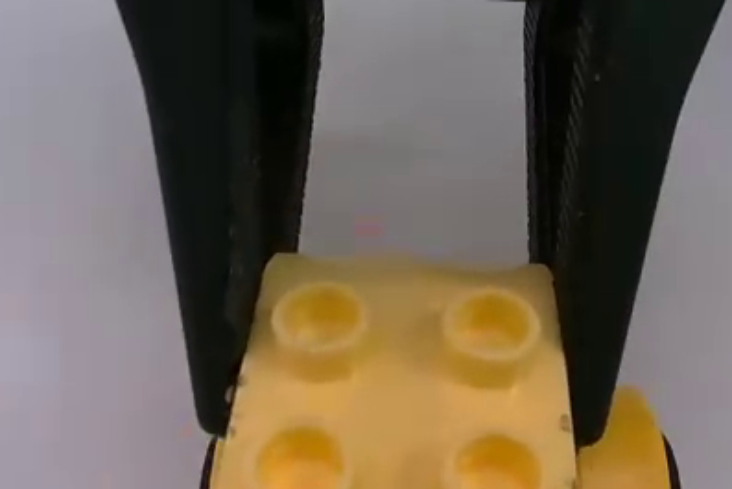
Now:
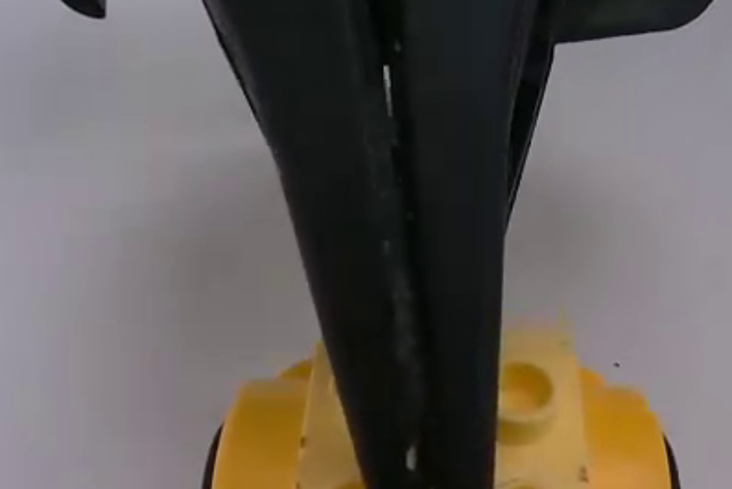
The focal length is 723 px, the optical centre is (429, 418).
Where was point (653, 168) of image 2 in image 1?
hidden
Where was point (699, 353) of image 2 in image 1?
[680, 350]
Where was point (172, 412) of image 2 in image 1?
[157, 419]
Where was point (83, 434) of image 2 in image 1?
[69, 443]
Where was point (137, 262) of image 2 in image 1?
[120, 271]
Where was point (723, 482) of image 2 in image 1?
[706, 477]
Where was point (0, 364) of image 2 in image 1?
out of view
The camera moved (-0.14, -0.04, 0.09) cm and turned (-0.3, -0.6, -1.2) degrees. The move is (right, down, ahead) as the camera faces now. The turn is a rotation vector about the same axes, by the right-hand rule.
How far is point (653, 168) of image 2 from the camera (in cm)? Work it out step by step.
In image 1: hidden, so can't triangulate
Estimated depth: about 16.8 cm
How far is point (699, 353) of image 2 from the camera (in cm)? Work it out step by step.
In image 1: (680, 350)
Lens distortion: small
Corrected for the turn = (680, 350) rotated by (0.3, 0.6, 1.2) degrees = (690, 351)
Shift in x = 690 - 699 = -9 px, too small to triangulate
Estimated depth: about 13.7 cm
